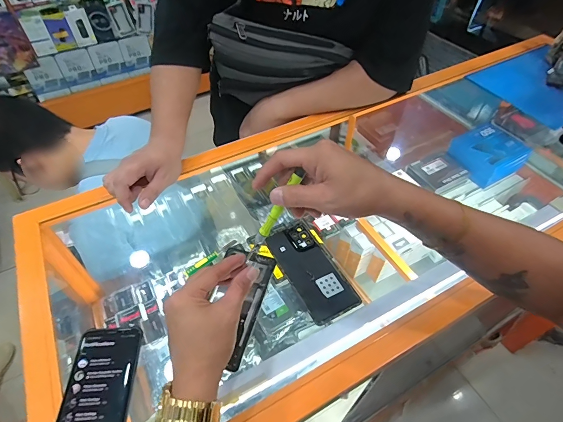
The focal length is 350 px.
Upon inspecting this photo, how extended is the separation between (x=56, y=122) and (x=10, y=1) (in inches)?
60.84

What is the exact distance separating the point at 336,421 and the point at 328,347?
739 millimetres

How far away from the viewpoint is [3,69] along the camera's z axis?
194.5 cm

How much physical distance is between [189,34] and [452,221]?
56.7 centimetres

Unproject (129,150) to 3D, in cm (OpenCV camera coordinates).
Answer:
(-36.6, -14.6, 83.6)

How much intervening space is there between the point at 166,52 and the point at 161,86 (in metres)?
0.080

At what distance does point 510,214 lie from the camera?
1063 millimetres

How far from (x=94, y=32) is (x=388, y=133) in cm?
195.9

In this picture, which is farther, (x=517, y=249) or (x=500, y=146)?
(x=500, y=146)

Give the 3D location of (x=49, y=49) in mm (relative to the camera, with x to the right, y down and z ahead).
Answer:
(-1327, -926, 1975)

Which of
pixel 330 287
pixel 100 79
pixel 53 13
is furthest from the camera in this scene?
pixel 100 79

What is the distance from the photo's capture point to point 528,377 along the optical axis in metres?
1.392

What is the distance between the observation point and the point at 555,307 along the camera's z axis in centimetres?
35.2

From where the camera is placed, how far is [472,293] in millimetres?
446

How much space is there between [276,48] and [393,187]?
43.6 centimetres

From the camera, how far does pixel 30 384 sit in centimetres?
38.3

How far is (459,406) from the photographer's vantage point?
1.376 meters

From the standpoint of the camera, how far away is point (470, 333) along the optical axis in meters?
1.485

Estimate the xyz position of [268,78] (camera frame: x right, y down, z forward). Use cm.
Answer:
(-2.6, -25.5, 67.2)

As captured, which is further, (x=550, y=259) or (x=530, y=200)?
(x=530, y=200)

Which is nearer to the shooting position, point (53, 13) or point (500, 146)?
point (500, 146)

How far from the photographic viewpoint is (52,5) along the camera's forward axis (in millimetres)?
1880

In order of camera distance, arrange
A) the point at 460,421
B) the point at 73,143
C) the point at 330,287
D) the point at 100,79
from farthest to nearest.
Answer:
1. the point at 100,79
2. the point at 460,421
3. the point at 73,143
4. the point at 330,287
